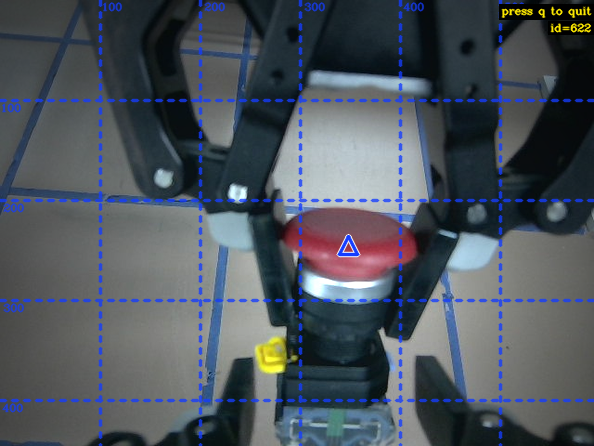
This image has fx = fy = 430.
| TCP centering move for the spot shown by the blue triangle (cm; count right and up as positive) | (0, 6) |
